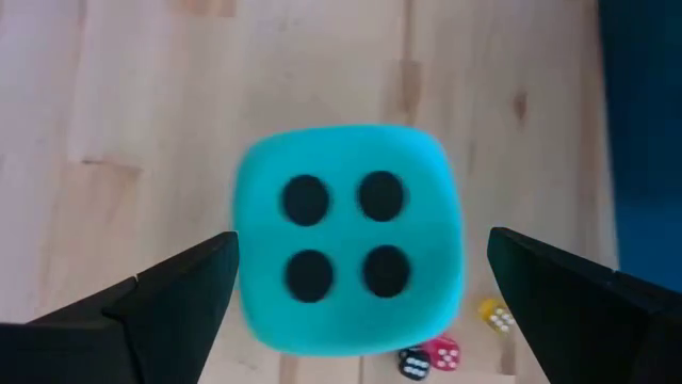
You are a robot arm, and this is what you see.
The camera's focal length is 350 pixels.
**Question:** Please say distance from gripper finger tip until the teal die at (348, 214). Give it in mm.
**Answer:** 15 millimetres.

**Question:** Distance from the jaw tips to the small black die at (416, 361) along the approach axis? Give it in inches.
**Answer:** 1.6 inches.

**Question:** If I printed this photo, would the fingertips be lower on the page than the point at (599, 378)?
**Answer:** No.

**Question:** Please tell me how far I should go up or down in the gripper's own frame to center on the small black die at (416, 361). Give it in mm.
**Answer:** Down: 91 millimetres.

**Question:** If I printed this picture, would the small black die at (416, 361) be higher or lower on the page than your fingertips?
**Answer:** Lower.

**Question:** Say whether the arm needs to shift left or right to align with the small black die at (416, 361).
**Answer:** Right.

